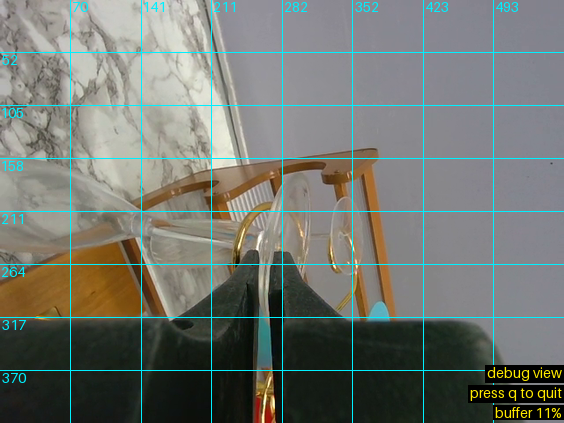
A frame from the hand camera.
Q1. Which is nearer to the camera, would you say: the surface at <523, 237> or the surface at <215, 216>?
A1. In the depth comparison of the surface at <523, 237> and the surface at <215, 216>, the closer one is the surface at <215, 216>.

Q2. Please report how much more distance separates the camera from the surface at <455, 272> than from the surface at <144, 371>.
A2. The extra depth of the surface at <455, 272> over the surface at <144, 371> is 54.7 centimetres.

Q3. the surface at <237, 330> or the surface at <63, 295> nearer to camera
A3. Depth-wise, of the surface at <237, 330> and the surface at <63, 295>, the nearer is the surface at <237, 330>.

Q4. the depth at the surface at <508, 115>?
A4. The distance between the lens and the surface at <508, 115> is 47.0 centimetres.

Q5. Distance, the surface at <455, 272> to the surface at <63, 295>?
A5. A string stretched from the surface at <455, 272> to the surface at <63, 295> would measure 56.8 centimetres.

